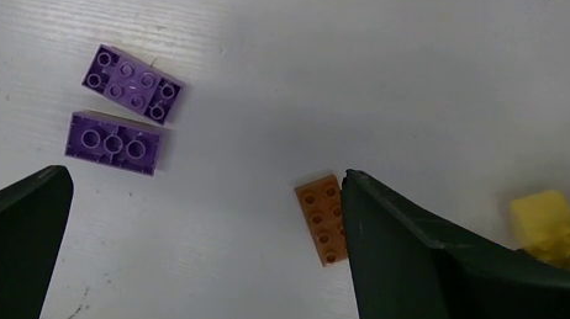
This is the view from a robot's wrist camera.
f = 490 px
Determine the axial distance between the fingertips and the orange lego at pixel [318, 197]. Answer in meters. about 0.104 m
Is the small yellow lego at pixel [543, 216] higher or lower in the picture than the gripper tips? lower
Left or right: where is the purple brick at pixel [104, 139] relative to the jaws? left
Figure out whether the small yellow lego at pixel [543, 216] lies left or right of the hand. right
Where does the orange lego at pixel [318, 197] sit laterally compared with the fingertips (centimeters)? 7.9 cm to the right
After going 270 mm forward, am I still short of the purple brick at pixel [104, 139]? nope
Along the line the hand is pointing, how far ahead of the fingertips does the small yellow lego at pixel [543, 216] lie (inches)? about 3.2 in
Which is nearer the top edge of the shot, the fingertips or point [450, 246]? the fingertips
